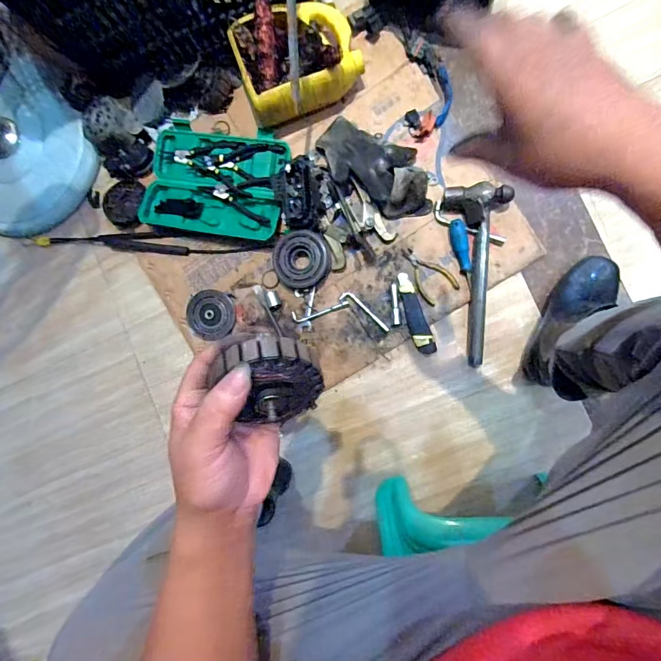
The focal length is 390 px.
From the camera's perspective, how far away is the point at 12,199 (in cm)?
91.0

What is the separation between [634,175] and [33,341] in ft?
3.69

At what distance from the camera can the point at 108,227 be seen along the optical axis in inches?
35.67

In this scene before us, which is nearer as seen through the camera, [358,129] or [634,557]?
[634,557]

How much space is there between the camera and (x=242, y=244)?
0.82 m

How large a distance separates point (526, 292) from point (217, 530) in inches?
27.12

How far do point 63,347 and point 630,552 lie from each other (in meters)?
1.05

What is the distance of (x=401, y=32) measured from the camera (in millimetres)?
756

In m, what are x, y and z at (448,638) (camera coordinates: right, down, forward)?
(0.107, 0.279, 0.352)

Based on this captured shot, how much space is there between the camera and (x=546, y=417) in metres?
0.72

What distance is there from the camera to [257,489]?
279mm

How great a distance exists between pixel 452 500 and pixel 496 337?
1.079 ft

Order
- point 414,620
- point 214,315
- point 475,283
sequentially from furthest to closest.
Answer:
point 214,315 → point 475,283 → point 414,620

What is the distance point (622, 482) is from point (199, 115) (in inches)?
37.47

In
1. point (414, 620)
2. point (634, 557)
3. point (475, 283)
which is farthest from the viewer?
point (475, 283)

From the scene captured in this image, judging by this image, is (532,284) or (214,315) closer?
(532,284)

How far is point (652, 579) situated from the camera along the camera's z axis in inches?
11.67

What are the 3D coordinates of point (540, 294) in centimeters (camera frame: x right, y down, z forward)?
(39.8, -6.9, 73.9)

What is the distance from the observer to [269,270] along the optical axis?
0.81m

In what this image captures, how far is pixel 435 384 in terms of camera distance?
2.515ft

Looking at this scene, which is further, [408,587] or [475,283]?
[475,283]

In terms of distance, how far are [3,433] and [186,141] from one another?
76.8 cm

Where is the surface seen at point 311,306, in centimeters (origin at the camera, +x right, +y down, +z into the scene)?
(-3.8, -5.0, 79.1)
